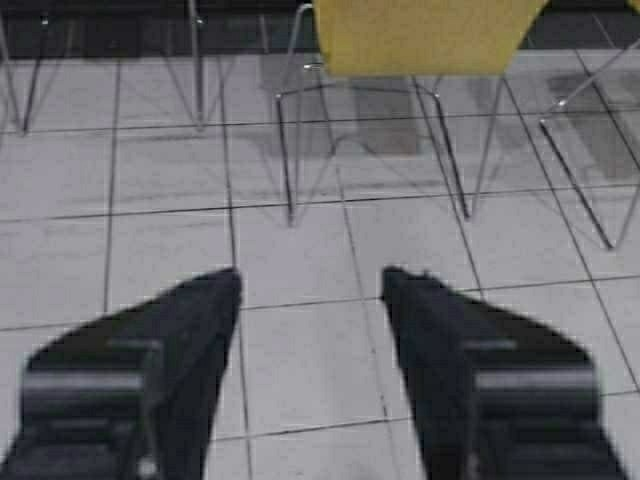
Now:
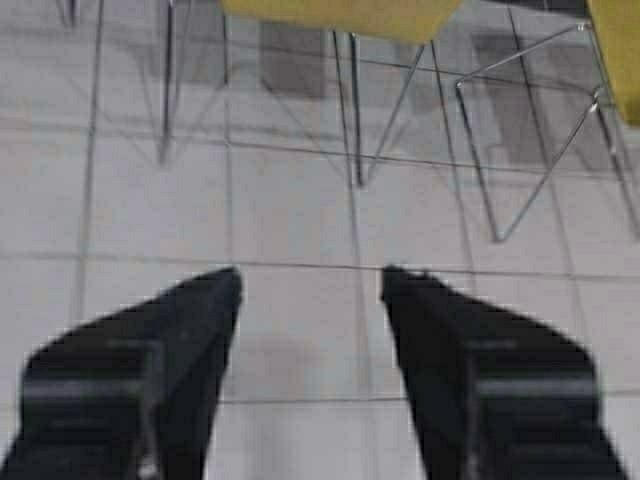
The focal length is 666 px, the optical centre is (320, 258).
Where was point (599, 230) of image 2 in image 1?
out of view
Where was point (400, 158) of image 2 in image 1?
[500, 191]
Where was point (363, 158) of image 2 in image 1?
[465, 196]
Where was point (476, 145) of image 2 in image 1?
[570, 169]
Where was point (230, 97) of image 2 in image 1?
[339, 163]
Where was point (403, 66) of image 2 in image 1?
[485, 115]
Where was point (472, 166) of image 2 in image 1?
[570, 188]
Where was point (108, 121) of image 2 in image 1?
[241, 198]
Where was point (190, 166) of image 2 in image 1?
[314, 224]
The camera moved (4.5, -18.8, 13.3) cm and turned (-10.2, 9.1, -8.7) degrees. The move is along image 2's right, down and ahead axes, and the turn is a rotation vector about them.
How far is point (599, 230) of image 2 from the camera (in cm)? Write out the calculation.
Match in image 1: out of view, so can't triangulate
Estimated depth ≈ 164.5 cm
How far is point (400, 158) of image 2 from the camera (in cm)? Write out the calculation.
Match in image 1: (500, 191)
Lens distortion: small
Without the rotation = (500, 191) rotated by (10.2, -9.1, 8.7) degrees = (411, 93)
Disparity in y = 93 - 158 = -65 px
Pixels from centre = 93 - 258 = -165 px
Depth = (focal length × move down - pixels from centre × move ahead) / disparity = (666 × (-18.8) - (-165) × 13.3) / (-65) = (-12520.8 - (-2194.5)) / (-65) = -10326.3 / (-65) = 158.9 cm
